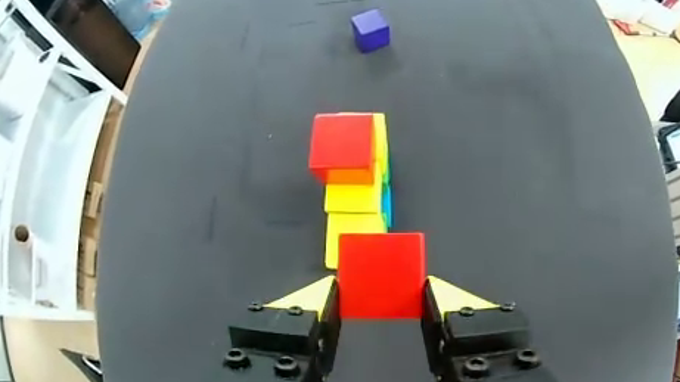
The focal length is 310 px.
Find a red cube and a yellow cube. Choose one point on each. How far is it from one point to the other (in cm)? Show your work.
Red cube: at (381, 273), depth: about 10.1 cm
Yellow cube: at (341, 223), depth: about 17.0 cm
Gap in the image plane: about 2.2 cm
Depth gap = 17.0 - 10.1 = 6.9 cm
Distance = sqrt(gap in the image plane^2 + depth gap^2) = sqrt(2.2^2 + 6.9^2) = 7.2 cm
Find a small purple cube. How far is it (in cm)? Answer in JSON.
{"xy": [370, 30], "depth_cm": 29.4}
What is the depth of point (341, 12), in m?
0.345
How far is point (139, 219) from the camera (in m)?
0.266
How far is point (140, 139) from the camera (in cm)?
29.9
